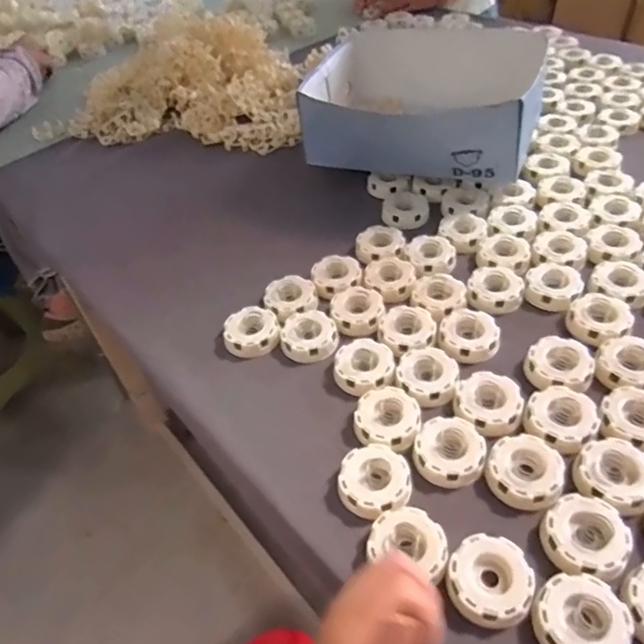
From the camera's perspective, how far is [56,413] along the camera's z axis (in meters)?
1.688

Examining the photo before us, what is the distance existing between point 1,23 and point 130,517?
1502 millimetres

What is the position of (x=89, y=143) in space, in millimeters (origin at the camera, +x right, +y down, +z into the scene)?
(-452, -346, 1072)

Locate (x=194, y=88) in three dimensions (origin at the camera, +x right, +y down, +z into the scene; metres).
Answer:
(-0.250, -0.458, 1.082)

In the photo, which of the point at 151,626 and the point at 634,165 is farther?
the point at 151,626

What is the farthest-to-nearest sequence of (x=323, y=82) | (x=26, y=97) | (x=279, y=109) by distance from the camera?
(x=26, y=97)
(x=279, y=109)
(x=323, y=82)

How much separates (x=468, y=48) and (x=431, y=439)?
65.2 centimetres

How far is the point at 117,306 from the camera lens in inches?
28.76

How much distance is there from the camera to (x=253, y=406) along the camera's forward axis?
0.630 metres

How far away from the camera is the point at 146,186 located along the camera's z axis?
3.197ft

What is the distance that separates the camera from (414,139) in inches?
30.39

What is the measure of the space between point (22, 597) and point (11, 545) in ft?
0.492

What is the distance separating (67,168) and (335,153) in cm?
52.1

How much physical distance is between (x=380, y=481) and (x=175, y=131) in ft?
2.657

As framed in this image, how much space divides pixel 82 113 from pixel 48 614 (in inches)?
41.43

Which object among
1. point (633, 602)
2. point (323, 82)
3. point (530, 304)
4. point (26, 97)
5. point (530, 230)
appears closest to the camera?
point (633, 602)

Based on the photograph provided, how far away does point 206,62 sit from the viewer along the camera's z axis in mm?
1083

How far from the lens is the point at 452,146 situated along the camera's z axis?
0.762 m

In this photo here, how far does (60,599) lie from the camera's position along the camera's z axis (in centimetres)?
119.4

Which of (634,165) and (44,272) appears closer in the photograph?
(634,165)

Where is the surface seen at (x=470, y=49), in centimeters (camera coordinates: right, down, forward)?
(23.3, -42.7, 86.6)

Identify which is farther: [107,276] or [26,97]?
[26,97]

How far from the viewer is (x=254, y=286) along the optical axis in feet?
2.650
